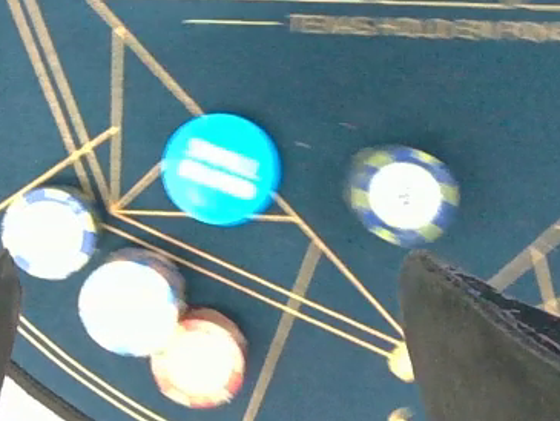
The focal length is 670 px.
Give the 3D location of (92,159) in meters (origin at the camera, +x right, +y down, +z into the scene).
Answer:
(-0.087, -0.024, 0.299)

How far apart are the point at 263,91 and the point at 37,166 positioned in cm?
10.9

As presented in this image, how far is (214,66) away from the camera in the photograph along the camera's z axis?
297 mm

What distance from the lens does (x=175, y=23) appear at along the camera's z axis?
0.293 meters

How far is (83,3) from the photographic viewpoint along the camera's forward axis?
28.8cm

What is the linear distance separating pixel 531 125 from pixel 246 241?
0.139 m

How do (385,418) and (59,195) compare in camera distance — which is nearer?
(59,195)

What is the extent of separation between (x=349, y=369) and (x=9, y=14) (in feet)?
0.743

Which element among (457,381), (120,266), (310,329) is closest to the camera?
(457,381)

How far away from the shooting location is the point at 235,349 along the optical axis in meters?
0.300

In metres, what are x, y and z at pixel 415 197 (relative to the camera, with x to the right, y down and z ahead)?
(0.056, -0.006, 0.286)

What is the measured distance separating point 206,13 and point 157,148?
6.5 cm

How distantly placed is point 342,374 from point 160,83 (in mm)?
160

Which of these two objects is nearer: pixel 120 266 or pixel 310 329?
pixel 120 266

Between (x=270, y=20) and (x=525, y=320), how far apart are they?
0.723ft

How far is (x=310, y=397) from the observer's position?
0.322 m

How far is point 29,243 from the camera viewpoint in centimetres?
28.2

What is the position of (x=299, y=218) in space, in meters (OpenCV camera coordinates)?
(0.008, 0.004, 0.309)

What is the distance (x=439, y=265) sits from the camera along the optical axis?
13.3 centimetres

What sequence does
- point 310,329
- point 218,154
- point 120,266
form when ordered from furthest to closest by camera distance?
1. point 310,329
2. point 218,154
3. point 120,266

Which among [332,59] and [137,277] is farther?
[332,59]

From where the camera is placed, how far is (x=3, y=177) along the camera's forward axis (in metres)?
0.294

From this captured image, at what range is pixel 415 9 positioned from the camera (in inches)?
11.75
